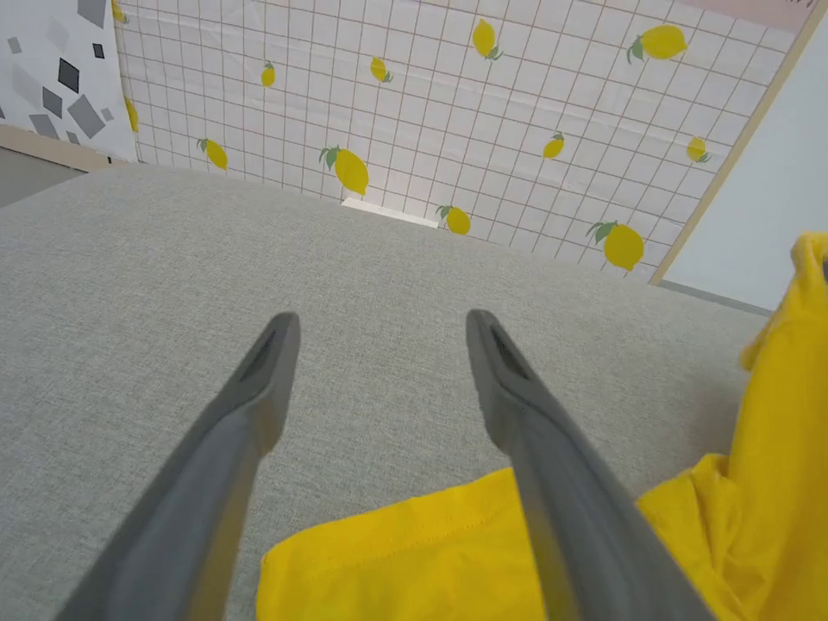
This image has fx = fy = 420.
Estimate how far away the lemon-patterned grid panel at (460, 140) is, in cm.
86.2
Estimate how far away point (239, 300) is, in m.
0.265
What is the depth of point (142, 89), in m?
0.934
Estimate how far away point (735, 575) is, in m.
0.156
